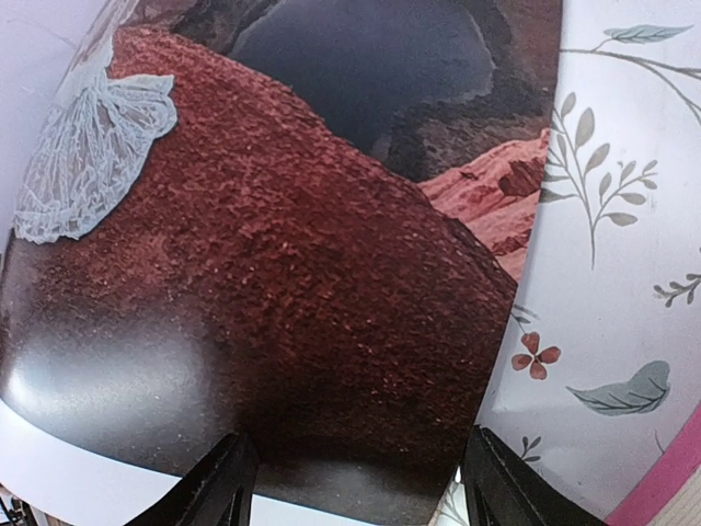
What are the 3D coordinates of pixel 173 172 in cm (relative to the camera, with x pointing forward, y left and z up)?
(10.0, 5.3, 2.6)

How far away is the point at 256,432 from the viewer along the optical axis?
0.100 meters

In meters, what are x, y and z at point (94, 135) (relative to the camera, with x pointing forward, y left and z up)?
(0.103, 0.089, 0.044)

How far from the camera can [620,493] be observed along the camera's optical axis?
0.071 meters

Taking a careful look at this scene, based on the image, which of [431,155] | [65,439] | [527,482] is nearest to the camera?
[527,482]

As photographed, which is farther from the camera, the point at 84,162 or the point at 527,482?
the point at 84,162

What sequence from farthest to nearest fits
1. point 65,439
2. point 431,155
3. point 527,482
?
point 65,439 > point 431,155 > point 527,482

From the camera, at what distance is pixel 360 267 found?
0.094m

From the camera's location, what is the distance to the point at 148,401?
104 millimetres

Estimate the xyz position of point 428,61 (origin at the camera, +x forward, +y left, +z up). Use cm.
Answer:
(9.1, -2.1, 5.4)

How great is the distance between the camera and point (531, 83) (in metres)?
0.086

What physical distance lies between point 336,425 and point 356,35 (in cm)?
11.0

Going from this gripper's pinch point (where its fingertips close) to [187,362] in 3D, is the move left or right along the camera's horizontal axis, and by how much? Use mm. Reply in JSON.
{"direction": "left", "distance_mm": 50}

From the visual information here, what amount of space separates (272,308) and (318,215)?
0.090ft

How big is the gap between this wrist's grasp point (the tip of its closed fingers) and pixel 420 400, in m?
0.023

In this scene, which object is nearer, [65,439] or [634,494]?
[634,494]

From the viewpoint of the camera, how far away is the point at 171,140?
0.329 ft

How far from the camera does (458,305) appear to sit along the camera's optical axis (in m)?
0.091

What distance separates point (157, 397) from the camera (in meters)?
0.103

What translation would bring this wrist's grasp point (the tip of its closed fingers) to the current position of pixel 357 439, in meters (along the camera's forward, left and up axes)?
(0.003, 0.000, 0.002)

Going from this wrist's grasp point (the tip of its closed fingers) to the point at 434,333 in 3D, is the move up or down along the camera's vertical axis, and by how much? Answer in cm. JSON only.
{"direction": "up", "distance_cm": 3.4}

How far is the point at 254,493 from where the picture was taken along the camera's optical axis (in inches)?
4.09

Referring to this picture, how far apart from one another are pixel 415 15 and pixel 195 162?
7.7 centimetres

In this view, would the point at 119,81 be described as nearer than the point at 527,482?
No

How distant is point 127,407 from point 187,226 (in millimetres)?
67

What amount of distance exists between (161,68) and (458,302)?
0.381ft
